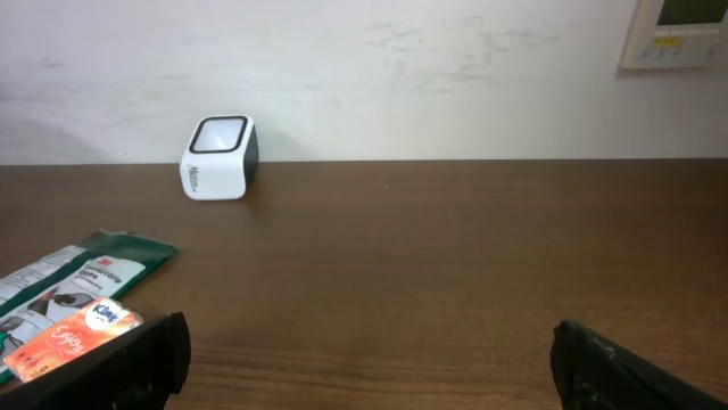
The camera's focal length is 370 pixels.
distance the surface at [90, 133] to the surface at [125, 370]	727 mm.
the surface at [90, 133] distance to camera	642 mm.
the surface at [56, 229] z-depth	477 mm.
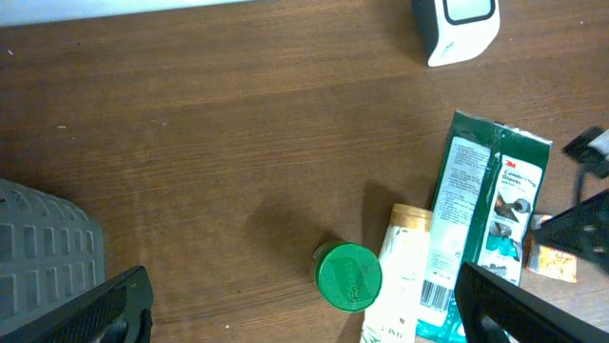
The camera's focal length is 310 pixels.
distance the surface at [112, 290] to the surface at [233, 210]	318 mm.
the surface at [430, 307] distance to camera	379 mm.
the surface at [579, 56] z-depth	480 mm.
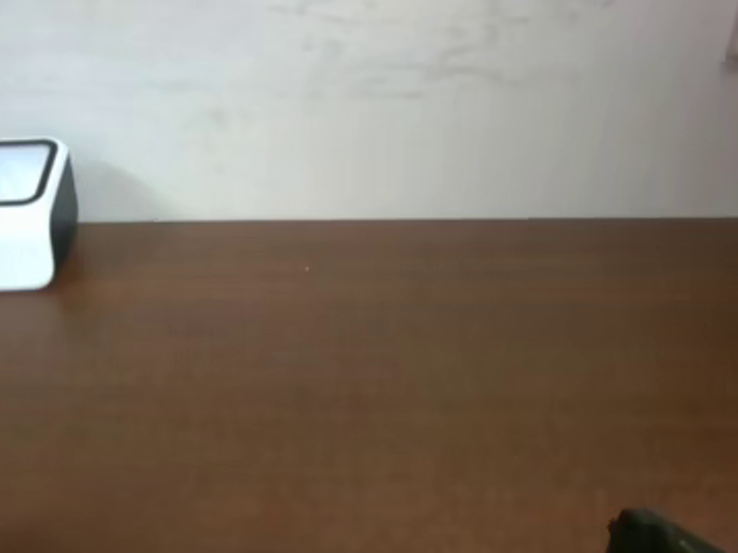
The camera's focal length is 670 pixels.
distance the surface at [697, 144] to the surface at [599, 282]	186 mm.
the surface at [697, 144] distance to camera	633 mm.
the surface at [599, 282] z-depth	540 mm.
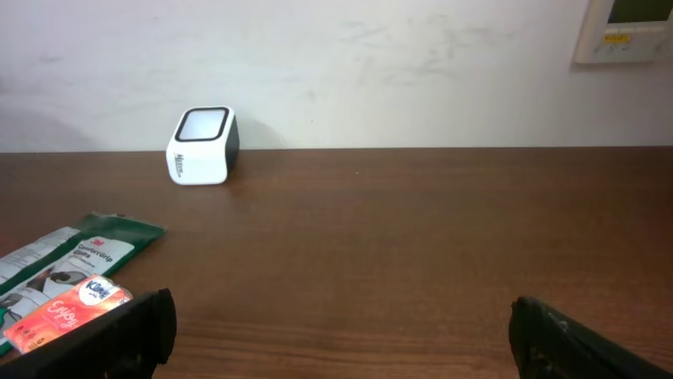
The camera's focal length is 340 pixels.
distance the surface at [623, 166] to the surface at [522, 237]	291 mm.
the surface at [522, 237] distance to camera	386 mm.
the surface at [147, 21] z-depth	546 mm.
